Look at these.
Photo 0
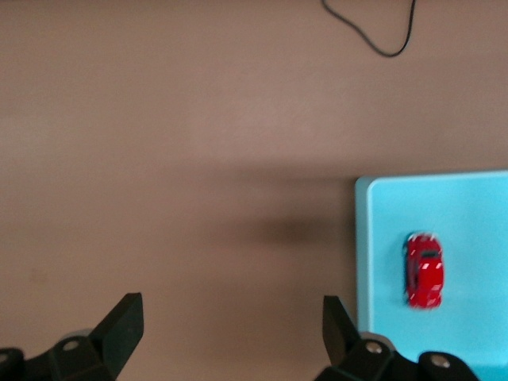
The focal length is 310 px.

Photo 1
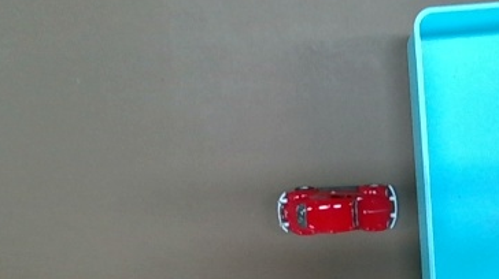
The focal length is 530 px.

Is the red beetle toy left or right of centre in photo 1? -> right
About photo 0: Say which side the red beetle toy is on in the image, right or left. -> right
